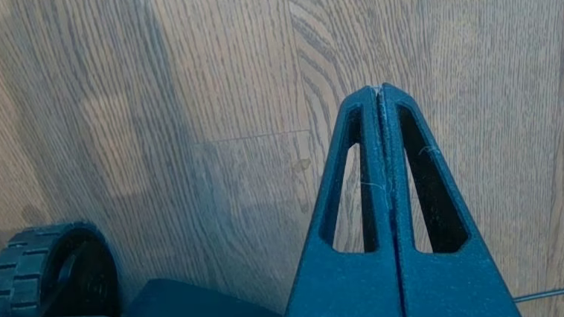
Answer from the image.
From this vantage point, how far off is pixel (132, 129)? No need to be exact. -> Pixel (132, 129) sits about 521 mm away.
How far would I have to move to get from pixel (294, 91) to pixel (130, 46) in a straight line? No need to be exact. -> It's about 163 mm.
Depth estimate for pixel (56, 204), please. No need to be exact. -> Maybe 578 mm.
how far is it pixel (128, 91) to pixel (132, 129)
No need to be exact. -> Looks like 42 mm.
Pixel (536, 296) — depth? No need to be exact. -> The depth is 556 mm.
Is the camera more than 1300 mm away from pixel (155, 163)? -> no
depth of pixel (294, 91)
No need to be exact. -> 477 mm.
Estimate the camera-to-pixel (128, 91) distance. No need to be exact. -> Maybe 500 mm.
